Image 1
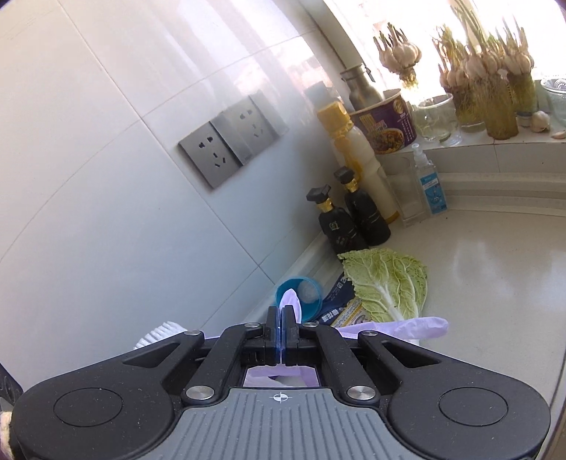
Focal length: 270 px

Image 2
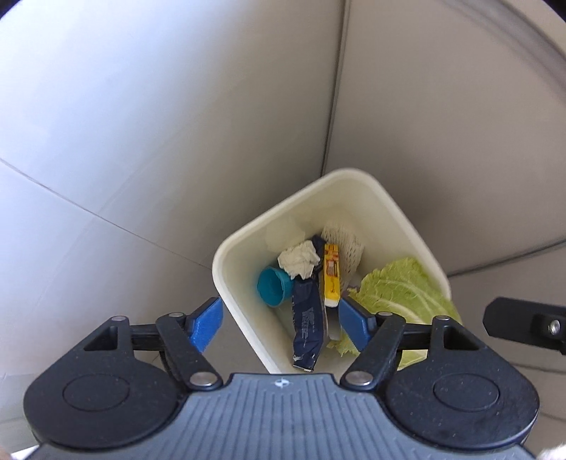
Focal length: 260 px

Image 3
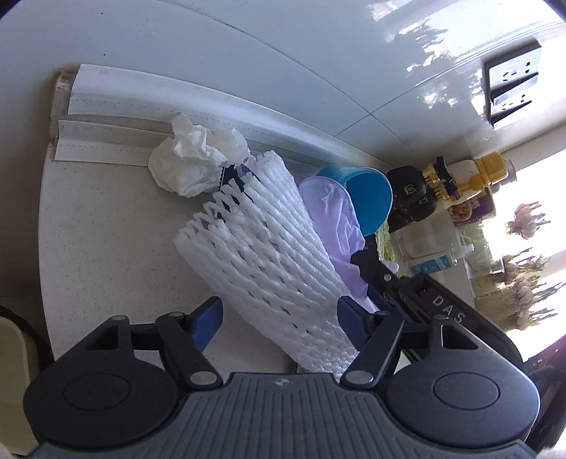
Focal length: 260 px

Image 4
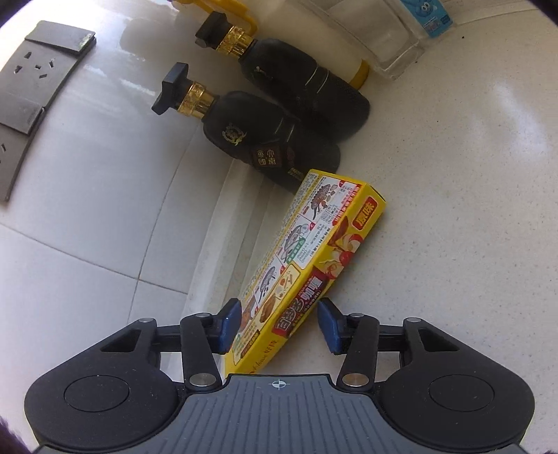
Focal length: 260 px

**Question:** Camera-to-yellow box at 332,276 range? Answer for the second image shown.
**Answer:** 33 cm

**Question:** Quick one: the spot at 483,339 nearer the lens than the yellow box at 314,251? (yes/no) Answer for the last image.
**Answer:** yes

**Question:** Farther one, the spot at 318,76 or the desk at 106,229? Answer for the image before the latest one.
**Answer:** the spot at 318,76

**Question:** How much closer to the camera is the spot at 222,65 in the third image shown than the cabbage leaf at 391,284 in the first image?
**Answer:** 19 cm

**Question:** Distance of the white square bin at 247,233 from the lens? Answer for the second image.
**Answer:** 29 cm

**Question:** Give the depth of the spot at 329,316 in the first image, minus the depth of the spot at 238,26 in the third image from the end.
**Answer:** 24 cm

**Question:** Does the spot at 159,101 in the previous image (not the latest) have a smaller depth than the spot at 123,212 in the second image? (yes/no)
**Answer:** yes

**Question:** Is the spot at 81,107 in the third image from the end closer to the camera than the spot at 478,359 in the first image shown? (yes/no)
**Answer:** yes

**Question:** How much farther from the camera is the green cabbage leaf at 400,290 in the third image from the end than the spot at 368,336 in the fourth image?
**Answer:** 17 cm

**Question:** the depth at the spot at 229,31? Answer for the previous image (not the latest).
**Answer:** 13 cm

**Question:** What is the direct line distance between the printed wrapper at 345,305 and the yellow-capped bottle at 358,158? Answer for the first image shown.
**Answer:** 23 cm

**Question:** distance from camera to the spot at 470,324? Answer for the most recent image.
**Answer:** 10 cm

